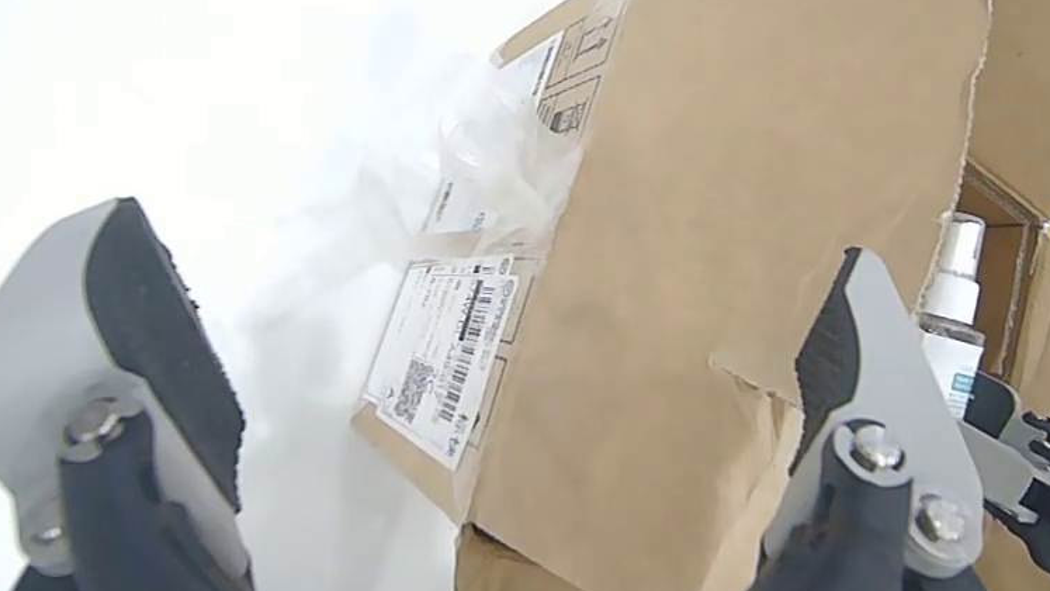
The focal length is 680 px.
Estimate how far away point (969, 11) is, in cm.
18.2
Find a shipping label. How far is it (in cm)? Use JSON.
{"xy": [456, 334], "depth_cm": 28.5}
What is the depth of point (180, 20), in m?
0.334
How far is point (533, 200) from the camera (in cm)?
27.1
